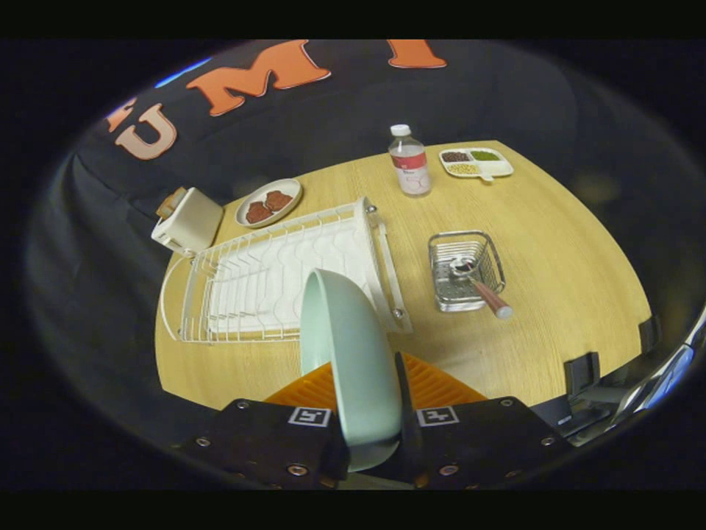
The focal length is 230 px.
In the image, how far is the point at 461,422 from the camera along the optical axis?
0.060 metres

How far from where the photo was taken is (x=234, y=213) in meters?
0.609

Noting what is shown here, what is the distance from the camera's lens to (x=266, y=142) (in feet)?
1.779

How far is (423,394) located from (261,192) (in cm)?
64.1

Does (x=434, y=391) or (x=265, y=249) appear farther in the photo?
(x=265, y=249)

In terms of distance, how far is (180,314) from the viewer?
0.478 metres

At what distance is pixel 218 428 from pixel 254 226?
0.521 metres

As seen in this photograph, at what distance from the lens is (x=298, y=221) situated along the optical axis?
446 mm

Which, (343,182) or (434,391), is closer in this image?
(434,391)

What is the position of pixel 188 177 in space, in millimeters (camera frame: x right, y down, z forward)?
(-523, -324, 561)

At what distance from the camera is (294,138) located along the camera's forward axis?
54.8cm

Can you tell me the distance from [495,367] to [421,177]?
0.339 m

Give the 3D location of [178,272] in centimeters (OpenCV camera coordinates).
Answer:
(-55.0, -0.7, 57.1)

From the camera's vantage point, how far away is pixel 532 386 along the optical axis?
0.207 meters

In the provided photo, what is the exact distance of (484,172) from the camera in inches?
15.87

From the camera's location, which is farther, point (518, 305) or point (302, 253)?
point (302, 253)

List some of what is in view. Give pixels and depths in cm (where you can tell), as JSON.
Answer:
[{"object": "divided snack tray", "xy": [476, 163], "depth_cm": 41.4}, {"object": "white wire dish rack", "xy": [274, 276]}, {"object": "water bottle", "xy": [409, 162]}, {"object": "white toaster", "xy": [187, 219], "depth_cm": 48.4}, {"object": "pale green plate", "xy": [348, 353]}, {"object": "small metal mesh basket", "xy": [466, 272]}]

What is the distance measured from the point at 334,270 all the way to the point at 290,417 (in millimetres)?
329
